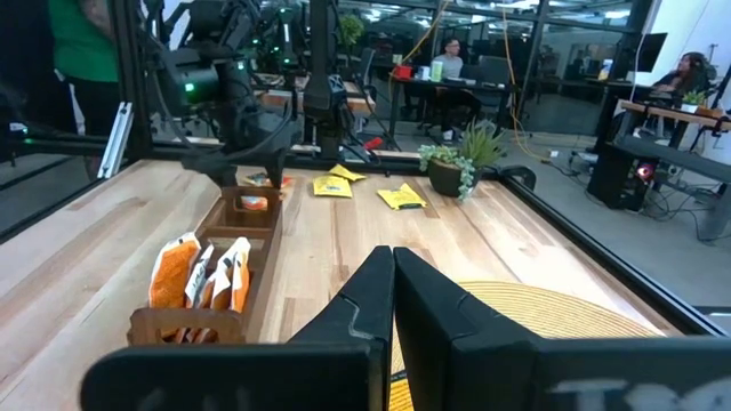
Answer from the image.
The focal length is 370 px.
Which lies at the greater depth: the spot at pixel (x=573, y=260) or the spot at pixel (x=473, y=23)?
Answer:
The spot at pixel (x=473, y=23)
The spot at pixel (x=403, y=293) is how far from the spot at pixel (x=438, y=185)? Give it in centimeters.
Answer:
61.0 cm
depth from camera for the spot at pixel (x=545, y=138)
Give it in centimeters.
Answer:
461.9 cm
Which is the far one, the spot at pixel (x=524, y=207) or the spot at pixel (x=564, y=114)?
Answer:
The spot at pixel (x=564, y=114)
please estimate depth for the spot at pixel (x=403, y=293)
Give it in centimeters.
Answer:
8.8 cm
